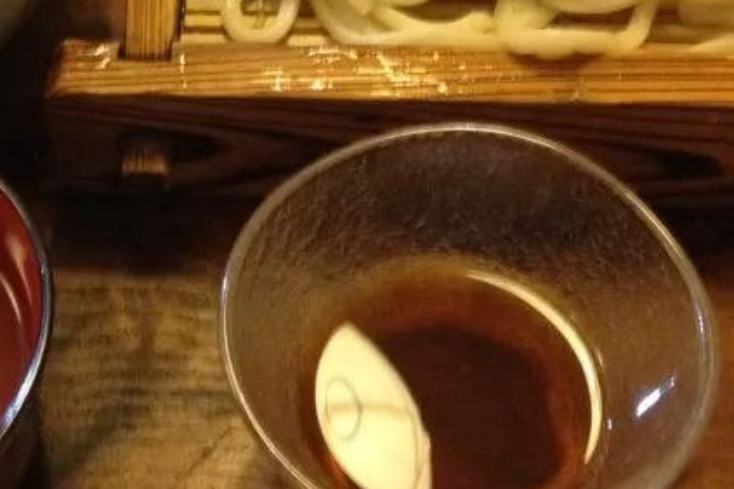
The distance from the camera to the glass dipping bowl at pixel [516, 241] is 0.437 m.
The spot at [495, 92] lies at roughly 0.426 m from the camera.
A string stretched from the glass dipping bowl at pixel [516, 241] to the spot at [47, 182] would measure 0.110 m.
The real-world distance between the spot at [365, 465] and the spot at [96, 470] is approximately 0.058 m.
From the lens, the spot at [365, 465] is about 0.414 m away.
